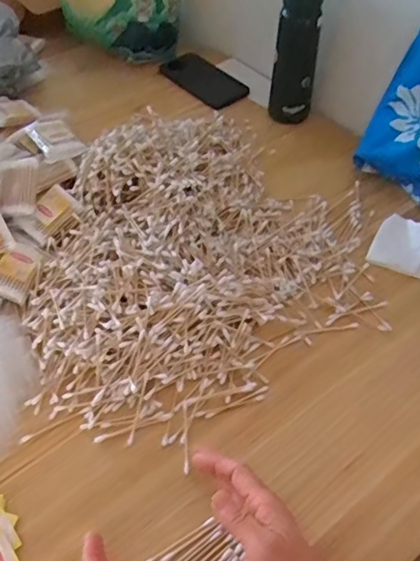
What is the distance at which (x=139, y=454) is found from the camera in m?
0.47

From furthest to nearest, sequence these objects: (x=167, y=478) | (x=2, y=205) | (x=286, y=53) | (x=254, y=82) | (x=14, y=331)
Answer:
(x=254, y=82), (x=286, y=53), (x=2, y=205), (x=14, y=331), (x=167, y=478)

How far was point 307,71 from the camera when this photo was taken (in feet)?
2.36

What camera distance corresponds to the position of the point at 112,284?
55.0 cm

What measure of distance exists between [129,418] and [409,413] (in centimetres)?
27.3

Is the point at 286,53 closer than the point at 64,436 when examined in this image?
No

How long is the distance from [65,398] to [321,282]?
0.996 feet

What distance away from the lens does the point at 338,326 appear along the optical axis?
0.55 metres

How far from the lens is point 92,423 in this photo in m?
0.49

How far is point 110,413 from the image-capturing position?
0.50 meters

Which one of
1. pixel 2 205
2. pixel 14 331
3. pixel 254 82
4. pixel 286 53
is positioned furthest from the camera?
pixel 254 82

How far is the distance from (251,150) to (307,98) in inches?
4.37

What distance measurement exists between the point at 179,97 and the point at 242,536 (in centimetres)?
67.1

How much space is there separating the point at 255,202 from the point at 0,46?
1.553ft

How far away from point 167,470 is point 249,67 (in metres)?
0.66

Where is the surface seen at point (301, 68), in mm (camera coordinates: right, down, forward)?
(123, -285, 713)

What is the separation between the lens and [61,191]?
639mm

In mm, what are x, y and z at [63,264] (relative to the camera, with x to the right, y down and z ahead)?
(-165, -18, 578)

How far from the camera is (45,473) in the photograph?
45.9 cm

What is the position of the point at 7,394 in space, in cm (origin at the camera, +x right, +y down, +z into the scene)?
(-19.8, 11.1, 49.1)

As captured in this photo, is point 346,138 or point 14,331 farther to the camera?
point 346,138

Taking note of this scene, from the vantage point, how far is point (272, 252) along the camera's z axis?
60.9 centimetres
